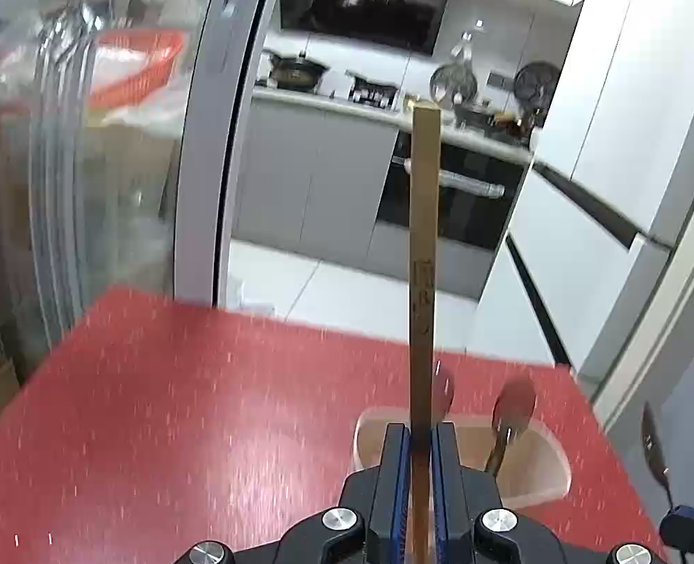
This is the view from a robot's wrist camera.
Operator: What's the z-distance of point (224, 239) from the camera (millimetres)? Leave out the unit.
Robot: 623
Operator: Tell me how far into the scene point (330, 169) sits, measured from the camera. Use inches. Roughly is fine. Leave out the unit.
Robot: 77
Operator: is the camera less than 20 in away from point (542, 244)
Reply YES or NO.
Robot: NO
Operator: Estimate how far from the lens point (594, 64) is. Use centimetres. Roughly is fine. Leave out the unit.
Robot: 90
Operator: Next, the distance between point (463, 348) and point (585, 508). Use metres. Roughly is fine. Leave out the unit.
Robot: 1.35
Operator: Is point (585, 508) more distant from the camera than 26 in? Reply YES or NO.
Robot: NO
